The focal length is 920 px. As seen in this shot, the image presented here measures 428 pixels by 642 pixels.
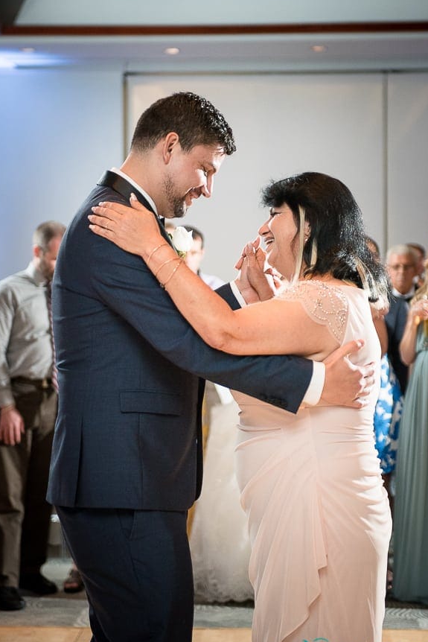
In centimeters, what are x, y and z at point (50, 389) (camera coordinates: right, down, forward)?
(-81, 34, 455)

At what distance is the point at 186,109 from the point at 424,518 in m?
2.83

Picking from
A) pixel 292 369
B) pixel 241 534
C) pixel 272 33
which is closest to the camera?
pixel 292 369

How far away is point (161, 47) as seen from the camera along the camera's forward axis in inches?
216

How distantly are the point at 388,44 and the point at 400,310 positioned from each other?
5.46 ft

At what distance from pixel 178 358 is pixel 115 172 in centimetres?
47

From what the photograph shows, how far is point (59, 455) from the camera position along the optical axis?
203 centimetres

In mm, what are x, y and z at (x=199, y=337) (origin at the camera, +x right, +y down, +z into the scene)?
(-31, 35, 1994)

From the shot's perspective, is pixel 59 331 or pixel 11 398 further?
pixel 11 398

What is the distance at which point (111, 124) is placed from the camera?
5.96m

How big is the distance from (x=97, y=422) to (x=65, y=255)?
38 cm

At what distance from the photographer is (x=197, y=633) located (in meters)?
3.56

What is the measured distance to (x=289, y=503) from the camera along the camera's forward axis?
210cm

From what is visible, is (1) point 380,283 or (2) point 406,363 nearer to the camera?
(1) point 380,283

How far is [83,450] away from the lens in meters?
1.99

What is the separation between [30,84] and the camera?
5.95 m

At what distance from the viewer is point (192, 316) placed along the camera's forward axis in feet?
6.49

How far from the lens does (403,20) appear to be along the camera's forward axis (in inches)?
213

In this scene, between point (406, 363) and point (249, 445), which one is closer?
point (249, 445)

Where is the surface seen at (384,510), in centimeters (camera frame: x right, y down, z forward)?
(40, 45, 216)

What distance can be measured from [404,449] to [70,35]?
306 centimetres

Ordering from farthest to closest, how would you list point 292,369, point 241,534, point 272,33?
point 272,33, point 241,534, point 292,369

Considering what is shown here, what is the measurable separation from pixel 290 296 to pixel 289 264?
0.56 ft
